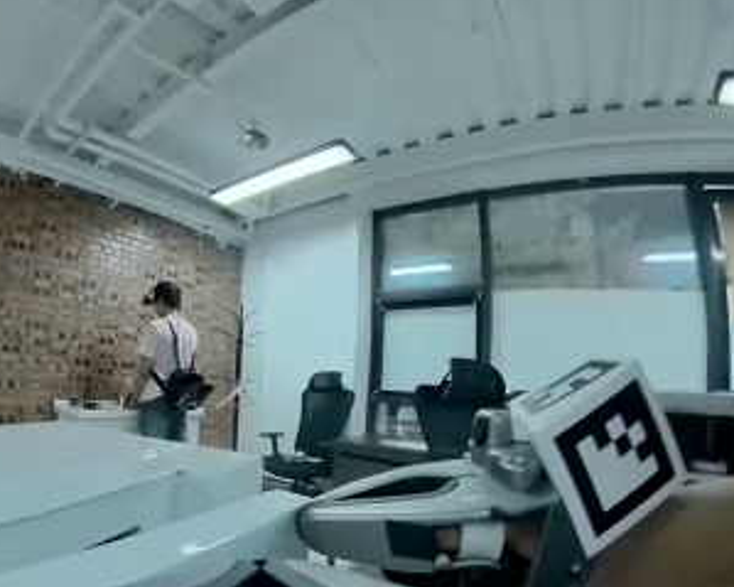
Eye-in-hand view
### What depth would a depth sensor at the camera report for the spot at <229, 209>?
(A) 7.06 metres
(B) 3.62 metres
(C) 13.75 metres
B

### What depth would a depth sensor at the camera report for the spot at <82, 315>?
(A) 2.20 metres
(B) 10.06 metres
(C) 1.03 metres
(D) 4.70 metres
A

### What depth would a depth sensor at the camera report for the spot at <148, 271>?
(A) 4.36 metres
(B) 2.77 metres
(C) 6.87 metres
(D) 10.81 metres
B

### What depth would a depth sensor at the camera report for the spot at <50, 114>?
(A) 3.56 metres
(B) 6.64 metres
(C) 1.91 metres
C

### What depth would a depth sensor at the camera report for the spot at <487, 340>?
(A) 1.31 metres
(B) 2.80 metres
(C) 0.61 metres
B

### What depth would a depth sensor at the camera report for the spot at <391, 62>?
(A) 4.83 metres
(B) 1.45 metres
(C) 3.23 metres
(D) 2.17 metres
D

### How far from the camera would you say the spot at <339, 330> is?
(A) 3.17 metres
(B) 4.78 metres
A

### Find the real distance, not the image one, between the spot at <229, 209> and the spot at <391, 62>.
(A) 1.14 metres
(B) 2.16 metres
B

